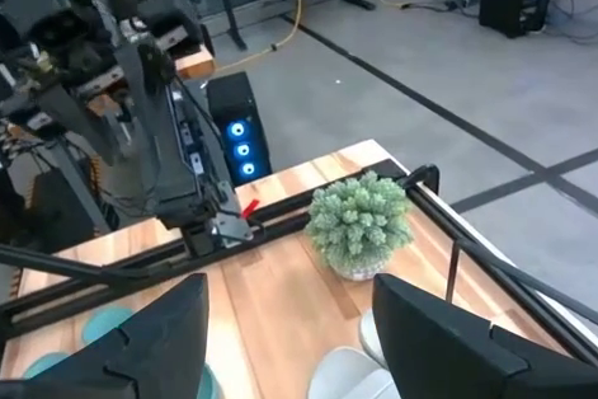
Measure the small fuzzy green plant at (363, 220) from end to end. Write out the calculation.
Actual span ≈ 14.0 cm
Edge pixels: (310, 238), (409, 205)
Apparent span = √((409 - 310)² + (238 - 205)²) = 104 px
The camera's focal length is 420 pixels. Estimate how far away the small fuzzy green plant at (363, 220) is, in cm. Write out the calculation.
Depth = focal length × actual span / apparent span = 420 × 14.0 / 104 = 56.5 cm
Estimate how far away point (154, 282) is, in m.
0.700
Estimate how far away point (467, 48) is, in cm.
315.3
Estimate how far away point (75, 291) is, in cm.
71.7
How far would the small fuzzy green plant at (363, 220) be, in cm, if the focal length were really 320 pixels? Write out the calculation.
Depth = focal length × actual span / apparent span = 320 × 14.0 / 104 = 43.1 cm
